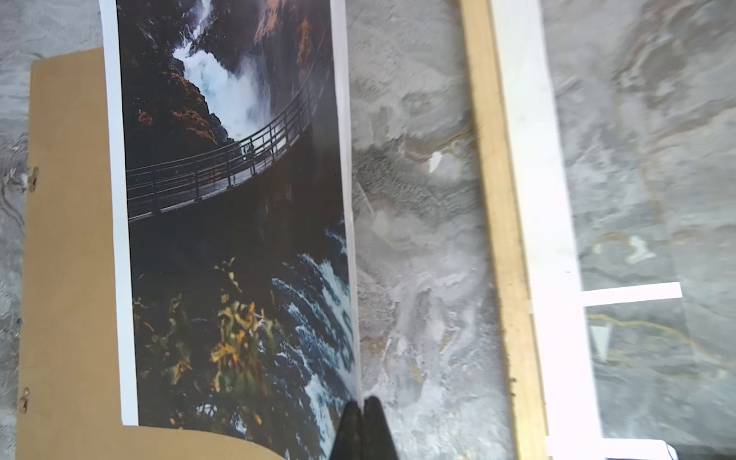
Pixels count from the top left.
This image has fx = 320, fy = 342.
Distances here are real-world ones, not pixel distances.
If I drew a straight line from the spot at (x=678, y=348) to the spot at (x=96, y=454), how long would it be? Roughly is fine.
Roughly 43 cm.
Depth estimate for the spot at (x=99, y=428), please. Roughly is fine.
Roughly 27 cm.
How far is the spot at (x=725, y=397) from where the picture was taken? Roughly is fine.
Roughly 16 cm.
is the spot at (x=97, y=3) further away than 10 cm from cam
Yes.
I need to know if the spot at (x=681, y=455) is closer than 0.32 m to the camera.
Yes.
